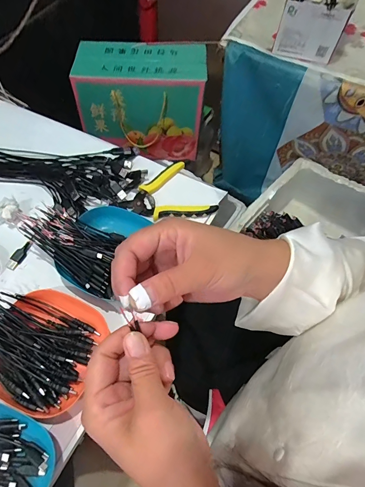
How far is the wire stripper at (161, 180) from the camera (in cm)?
50.5
